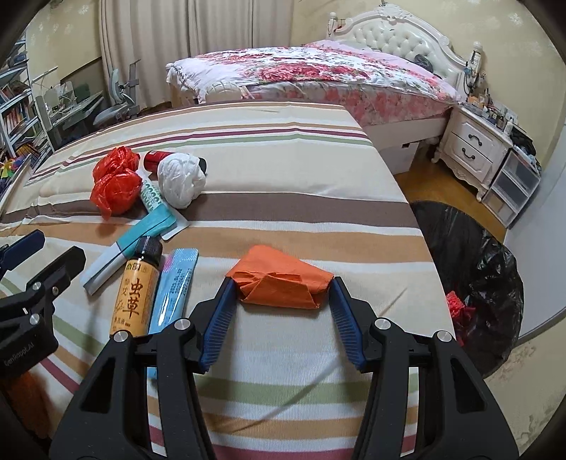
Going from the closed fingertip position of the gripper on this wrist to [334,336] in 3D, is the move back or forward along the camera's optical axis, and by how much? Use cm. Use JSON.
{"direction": "back", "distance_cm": 2.4}

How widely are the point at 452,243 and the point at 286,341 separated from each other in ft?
1.059

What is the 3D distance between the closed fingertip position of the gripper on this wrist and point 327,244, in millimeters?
41

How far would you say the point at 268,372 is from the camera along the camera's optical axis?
0.093 meters

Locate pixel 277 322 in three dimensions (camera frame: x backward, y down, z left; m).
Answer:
(-0.111, 0.051, 0.004)

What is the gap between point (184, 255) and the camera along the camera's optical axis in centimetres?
13.5

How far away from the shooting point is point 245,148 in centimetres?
22.4

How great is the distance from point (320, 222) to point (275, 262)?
54mm

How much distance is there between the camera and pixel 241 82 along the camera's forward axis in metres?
0.484

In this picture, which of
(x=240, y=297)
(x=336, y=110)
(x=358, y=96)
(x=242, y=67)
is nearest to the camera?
(x=240, y=297)

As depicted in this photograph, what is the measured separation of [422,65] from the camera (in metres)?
1.194

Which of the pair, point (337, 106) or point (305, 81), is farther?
point (305, 81)

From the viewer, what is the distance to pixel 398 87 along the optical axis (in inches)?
28.97

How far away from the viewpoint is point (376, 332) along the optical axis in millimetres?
69

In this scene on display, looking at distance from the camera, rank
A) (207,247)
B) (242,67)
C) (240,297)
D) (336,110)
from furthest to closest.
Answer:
1. (242,67)
2. (336,110)
3. (207,247)
4. (240,297)

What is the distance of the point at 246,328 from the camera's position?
0.109 metres

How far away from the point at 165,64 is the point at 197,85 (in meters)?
2.263

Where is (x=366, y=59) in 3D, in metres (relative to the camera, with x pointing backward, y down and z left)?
(-1.269, -1.357, -0.662)

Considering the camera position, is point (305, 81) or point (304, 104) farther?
point (305, 81)

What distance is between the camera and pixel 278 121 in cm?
27.2

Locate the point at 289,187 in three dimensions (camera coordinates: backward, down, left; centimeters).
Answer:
(-18.1, -3.4, -0.5)

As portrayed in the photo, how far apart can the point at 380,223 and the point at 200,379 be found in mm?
160

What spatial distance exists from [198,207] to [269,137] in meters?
0.126

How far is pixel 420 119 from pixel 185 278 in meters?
1.381

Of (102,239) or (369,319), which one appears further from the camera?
(102,239)

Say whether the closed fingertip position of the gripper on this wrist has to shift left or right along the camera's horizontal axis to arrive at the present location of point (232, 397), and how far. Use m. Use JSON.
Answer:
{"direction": "left", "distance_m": 0.027}

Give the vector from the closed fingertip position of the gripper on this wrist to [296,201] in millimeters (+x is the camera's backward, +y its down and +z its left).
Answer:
(-41, -57, -9)
